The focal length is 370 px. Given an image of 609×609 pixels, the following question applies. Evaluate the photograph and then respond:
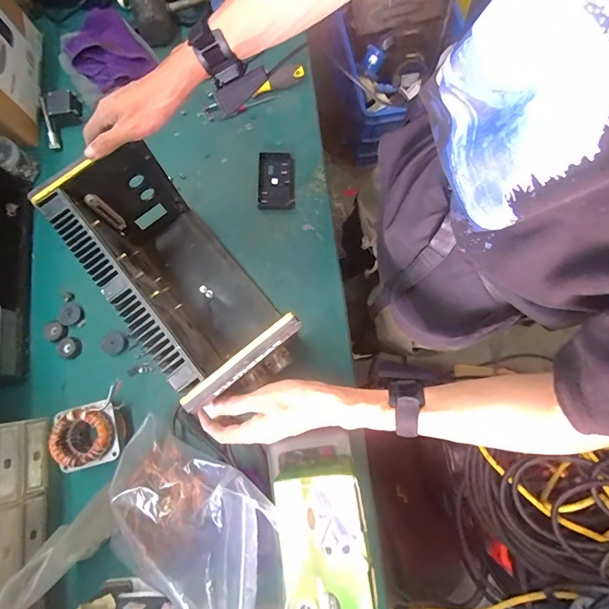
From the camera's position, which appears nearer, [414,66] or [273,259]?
[273,259]

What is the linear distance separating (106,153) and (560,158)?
47.0cm

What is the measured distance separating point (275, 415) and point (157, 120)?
0.372 m

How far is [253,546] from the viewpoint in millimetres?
390

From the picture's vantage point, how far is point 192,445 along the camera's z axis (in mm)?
603

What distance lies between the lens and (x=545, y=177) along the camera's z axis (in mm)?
245

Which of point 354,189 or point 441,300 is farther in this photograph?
point 354,189

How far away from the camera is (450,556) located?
0.876 meters

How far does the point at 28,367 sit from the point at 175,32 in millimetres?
694

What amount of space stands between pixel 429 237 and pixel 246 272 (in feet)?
1.119

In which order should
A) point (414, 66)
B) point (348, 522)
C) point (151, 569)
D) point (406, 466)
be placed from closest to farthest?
point (348, 522)
point (151, 569)
point (406, 466)
point (414, 66)

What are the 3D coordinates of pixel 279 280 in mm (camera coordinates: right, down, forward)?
(-45, -42, 668)

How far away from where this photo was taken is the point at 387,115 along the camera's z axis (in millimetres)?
1244

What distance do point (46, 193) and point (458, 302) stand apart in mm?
522

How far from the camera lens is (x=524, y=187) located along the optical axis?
0.868 ft

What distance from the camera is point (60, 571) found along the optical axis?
0.494 m

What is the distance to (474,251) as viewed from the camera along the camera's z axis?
1.215ft

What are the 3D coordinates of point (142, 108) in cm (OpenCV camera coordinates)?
(-18.9, -22.8, 43.1)

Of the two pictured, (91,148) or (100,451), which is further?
(100,451)

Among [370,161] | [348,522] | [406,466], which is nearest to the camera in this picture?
[348,522]

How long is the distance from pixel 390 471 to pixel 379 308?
603mm

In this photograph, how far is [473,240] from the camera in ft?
1.214

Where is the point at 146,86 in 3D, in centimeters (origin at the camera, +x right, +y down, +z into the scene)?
(-18.3, -25.2, 42.8)
